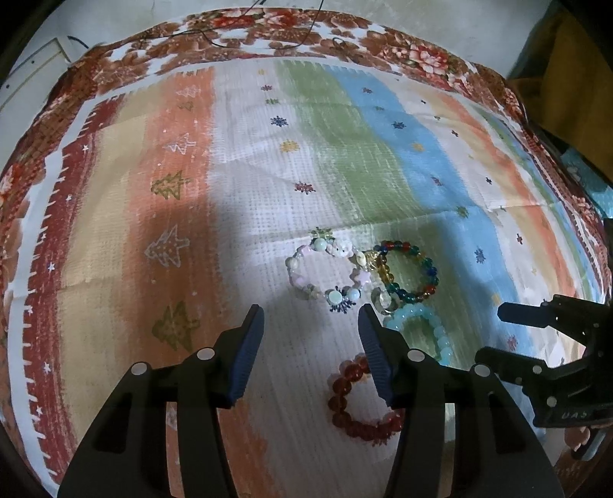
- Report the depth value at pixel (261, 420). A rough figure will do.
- about 0.13 metres
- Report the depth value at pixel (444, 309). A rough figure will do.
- about 0.20 metres
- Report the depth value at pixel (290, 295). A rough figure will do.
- about 0.18 metres
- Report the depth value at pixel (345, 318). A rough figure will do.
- about 0.18 metres
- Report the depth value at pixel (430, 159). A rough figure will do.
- about 0.29 metres
